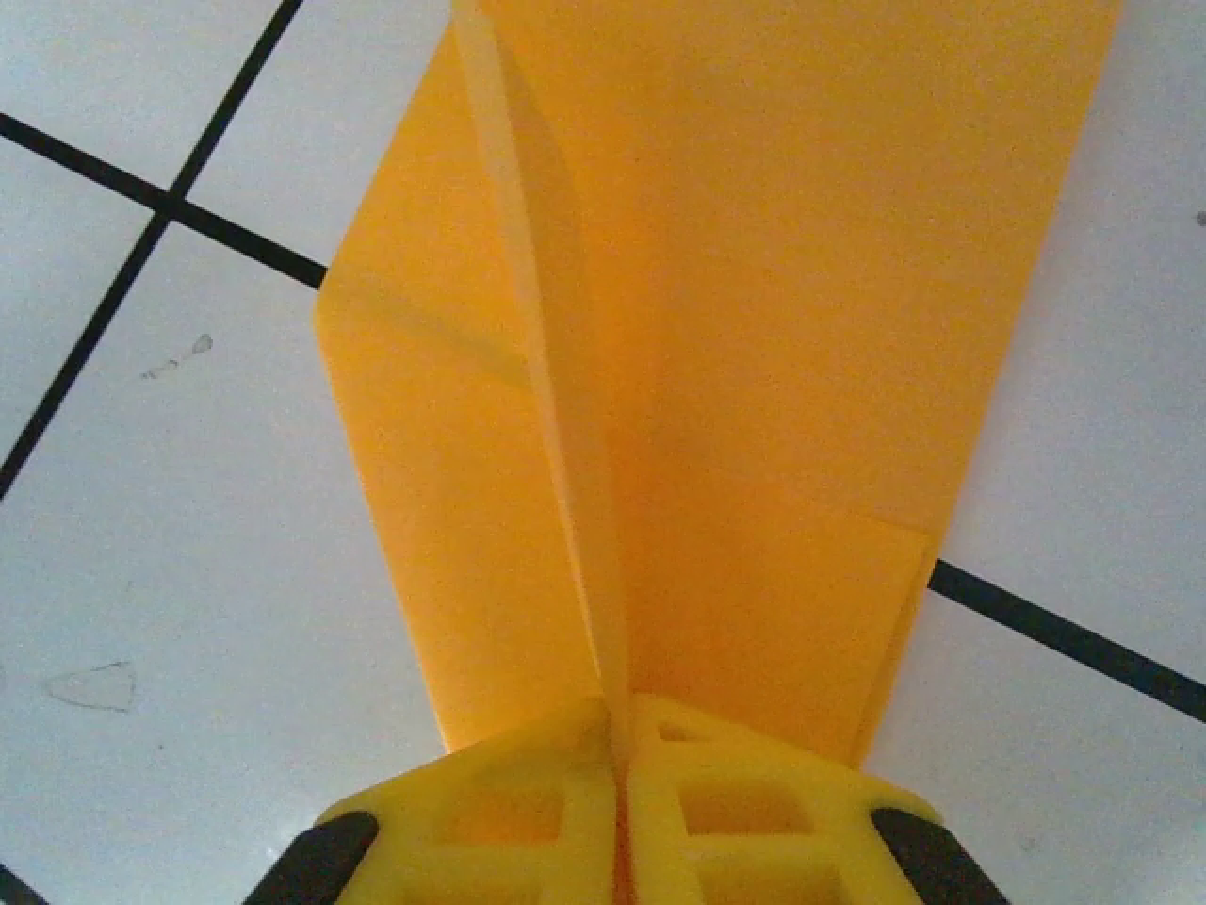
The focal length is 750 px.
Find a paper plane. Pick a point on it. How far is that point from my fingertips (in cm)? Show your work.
Where the fingertips would meet: at (618, 735), depth ≈ 9.3 cm
Paper plane: at (754, 342), depth ≈ 9.9 cm
Ahead = object depth - fingertip depth = 9.9 - 9.3 = 0.6 cm
Right of the fingertips ≈ 1.8 cm
Down from the fingertips ≈ -5.0 cm
Total distance = √(ahead² + right² + down²) = √(0.6² + 1.8² + (-5.0)²) = 5.3 cm
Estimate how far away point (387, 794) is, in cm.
6.8
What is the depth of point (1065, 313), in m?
0.096
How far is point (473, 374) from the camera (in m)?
0.107
